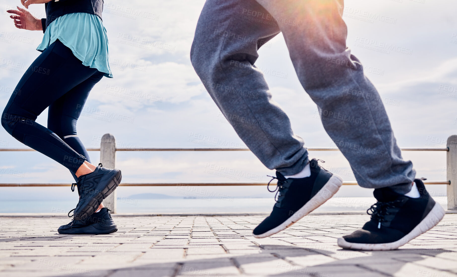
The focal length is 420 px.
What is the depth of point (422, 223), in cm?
115.7
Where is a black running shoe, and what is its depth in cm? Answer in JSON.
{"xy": [395, 220], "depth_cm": 114.9}
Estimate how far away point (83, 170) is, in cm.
163.5
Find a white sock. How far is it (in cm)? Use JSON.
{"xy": [302, 173], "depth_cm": 122.4}
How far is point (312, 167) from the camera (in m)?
1.24
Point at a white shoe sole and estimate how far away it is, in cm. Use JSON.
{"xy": [404, 240], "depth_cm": 113.2}
